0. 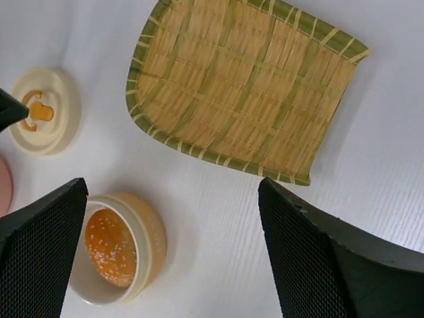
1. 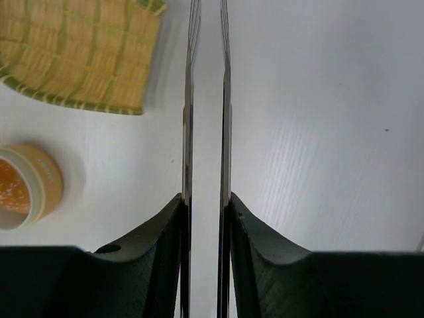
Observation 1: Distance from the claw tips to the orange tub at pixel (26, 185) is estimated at 28.8 cm.
